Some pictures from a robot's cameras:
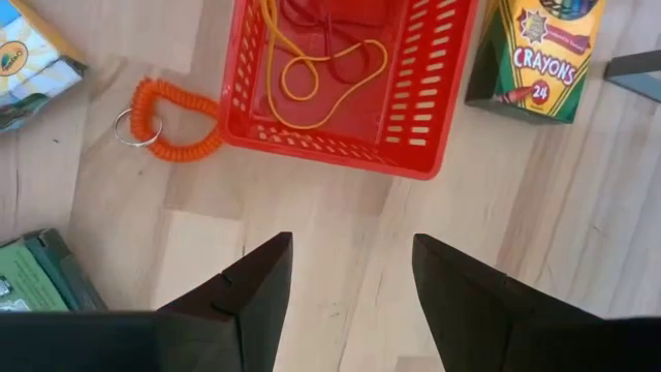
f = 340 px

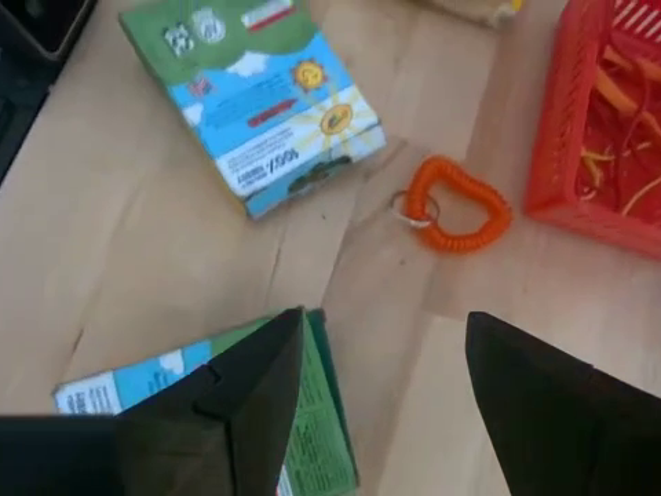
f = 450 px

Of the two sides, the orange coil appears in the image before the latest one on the left.
